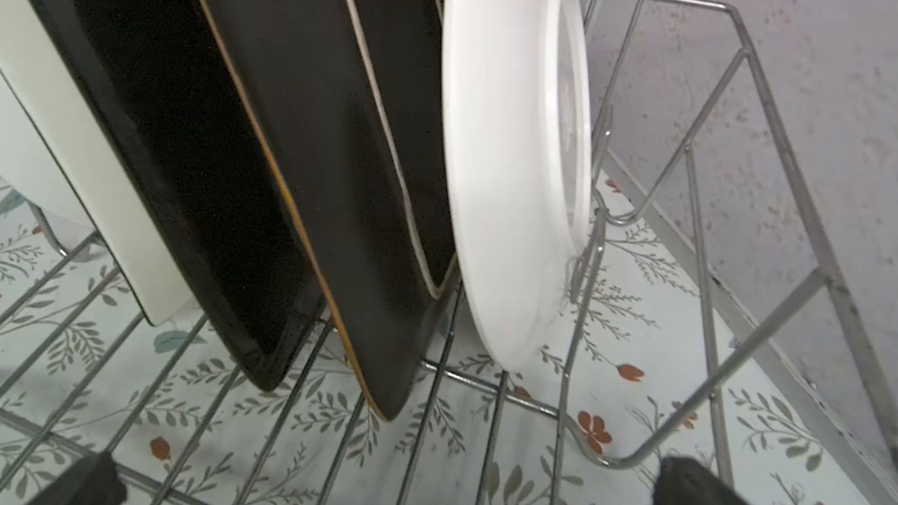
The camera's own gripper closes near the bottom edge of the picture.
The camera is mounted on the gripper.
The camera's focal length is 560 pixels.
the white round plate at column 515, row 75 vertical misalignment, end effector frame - 41 millimetres up
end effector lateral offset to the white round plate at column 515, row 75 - 36 millimetres to the right
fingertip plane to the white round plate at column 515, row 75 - 86 millimetres
